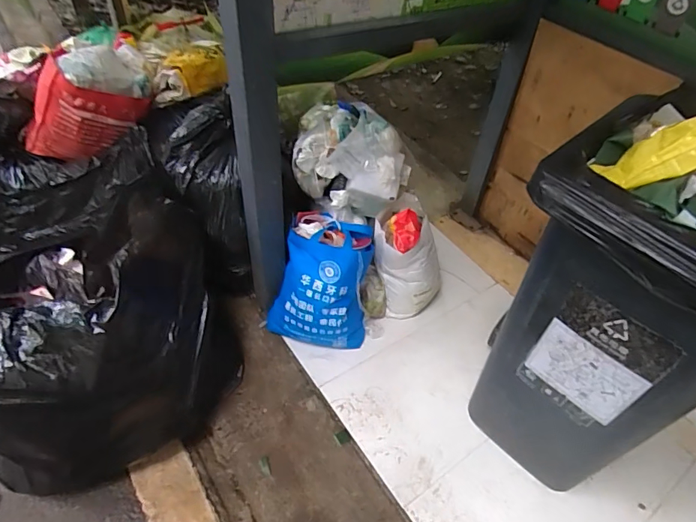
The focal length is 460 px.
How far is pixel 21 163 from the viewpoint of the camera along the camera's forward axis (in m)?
2.10

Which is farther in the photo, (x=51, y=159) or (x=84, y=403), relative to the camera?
(x=51, y=159)

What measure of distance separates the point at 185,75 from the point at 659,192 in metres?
2.06

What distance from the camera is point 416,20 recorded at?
1.35 meters

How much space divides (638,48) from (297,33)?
41.71 inches

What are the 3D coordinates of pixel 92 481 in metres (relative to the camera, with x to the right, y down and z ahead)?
(-0.671, 0.584, 1.268)

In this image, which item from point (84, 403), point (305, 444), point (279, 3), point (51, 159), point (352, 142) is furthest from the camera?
point (51, 159)

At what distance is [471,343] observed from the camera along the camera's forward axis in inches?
62.04

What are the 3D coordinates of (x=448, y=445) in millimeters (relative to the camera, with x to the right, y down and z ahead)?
(294, 537, 1315)

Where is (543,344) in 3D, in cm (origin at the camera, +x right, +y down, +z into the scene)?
(42.6, 18.2, 96.7)

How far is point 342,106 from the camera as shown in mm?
1604

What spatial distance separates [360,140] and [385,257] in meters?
0.40

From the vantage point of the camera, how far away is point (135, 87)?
7.365 ft

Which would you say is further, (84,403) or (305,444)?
(305,444)

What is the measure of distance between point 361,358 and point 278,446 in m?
0.37

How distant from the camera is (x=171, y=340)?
1202mm

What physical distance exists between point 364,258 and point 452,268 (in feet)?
2.14

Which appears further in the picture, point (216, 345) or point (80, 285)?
point (216, 345)

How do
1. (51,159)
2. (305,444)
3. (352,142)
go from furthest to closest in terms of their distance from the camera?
(51,159)
(352,142)
(305,444)

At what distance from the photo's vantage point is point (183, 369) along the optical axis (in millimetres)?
1239

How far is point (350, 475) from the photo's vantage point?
124.9cm

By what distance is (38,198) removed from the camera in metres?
1.32

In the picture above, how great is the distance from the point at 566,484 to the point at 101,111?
7.156 feet
